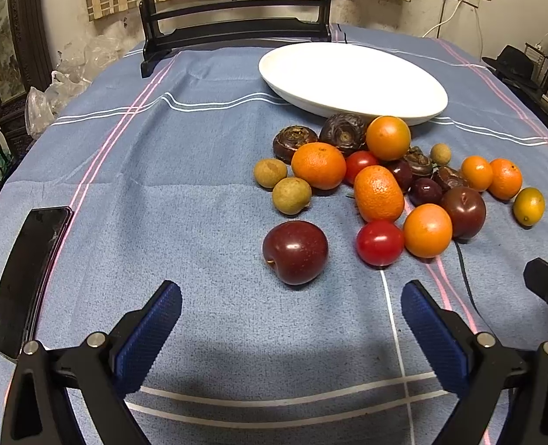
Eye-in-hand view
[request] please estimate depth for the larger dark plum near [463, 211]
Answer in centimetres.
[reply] 15.9
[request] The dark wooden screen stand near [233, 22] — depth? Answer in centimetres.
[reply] 39.9
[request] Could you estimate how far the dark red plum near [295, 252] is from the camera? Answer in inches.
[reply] 5.8
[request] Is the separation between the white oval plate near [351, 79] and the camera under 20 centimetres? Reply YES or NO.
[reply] NO
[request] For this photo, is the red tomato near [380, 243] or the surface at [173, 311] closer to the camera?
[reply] surface at [173, 311]
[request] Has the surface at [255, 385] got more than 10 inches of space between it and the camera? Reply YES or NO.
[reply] NO
